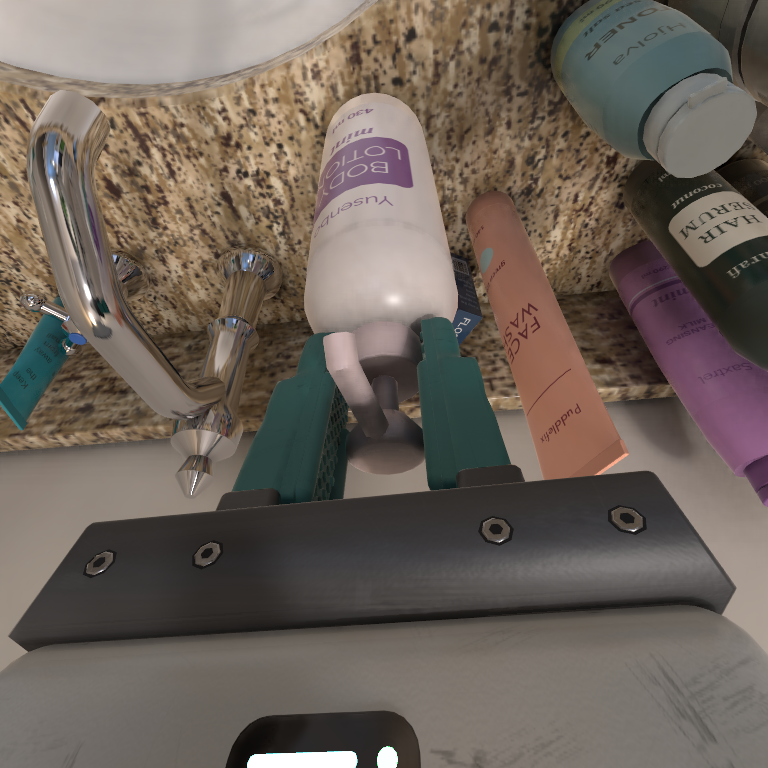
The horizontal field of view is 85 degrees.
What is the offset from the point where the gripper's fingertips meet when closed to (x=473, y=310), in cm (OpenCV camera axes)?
(6.8, -4.7, 16.4)

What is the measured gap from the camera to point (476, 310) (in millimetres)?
319

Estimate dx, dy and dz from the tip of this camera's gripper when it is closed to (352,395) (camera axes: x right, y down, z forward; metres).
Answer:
(-0.008, 0.012, -0.050)

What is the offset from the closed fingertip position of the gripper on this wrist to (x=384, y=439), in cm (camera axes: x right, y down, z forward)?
(0.0, 2.5, -3.5)

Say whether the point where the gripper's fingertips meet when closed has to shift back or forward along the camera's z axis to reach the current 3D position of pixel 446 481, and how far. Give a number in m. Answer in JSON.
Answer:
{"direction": "back", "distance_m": 0.071}

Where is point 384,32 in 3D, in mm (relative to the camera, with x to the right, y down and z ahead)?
(0, -203, 241)

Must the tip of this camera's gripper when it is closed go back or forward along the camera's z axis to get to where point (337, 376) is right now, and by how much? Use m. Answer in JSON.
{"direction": "back", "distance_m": 0.055}

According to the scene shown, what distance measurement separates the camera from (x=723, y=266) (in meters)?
0.23

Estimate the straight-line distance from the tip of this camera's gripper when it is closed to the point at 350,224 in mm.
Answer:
51

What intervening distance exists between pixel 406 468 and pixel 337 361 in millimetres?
51

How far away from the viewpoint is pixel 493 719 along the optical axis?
4.1 cm

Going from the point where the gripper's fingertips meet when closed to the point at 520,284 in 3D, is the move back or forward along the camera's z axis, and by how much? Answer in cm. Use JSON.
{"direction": "forward", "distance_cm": 9.5}

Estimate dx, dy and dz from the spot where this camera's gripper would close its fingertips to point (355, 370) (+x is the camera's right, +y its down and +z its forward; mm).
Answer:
(-7, 6, -55)

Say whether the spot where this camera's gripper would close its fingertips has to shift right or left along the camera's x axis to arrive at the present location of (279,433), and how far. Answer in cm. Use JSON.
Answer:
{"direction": "left", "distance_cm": 2.5}

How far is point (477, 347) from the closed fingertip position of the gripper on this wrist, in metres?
0.23

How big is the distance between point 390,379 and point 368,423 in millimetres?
32

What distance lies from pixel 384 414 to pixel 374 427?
10 mm

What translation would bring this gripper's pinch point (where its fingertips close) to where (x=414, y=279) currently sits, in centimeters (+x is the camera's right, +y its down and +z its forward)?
(1.1, -2.7, -1.0)

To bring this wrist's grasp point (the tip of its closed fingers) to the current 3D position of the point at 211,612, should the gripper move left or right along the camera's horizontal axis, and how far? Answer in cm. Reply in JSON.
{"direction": "left", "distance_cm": 2.3}

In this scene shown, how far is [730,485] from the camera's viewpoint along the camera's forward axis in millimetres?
292
